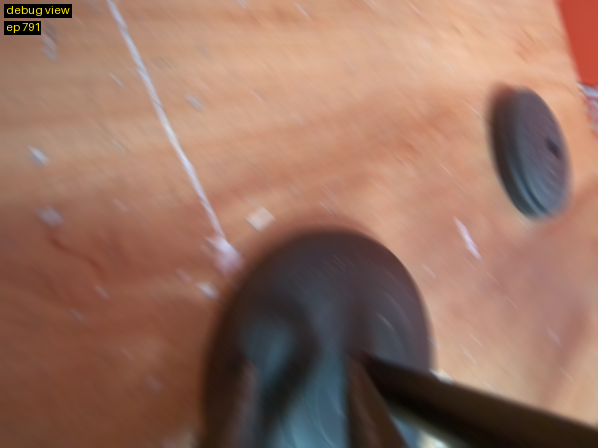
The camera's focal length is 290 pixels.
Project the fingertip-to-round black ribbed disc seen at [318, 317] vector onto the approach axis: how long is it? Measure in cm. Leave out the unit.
1.9
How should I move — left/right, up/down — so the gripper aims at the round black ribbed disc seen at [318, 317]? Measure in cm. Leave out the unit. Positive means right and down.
[0.8, -0.4]
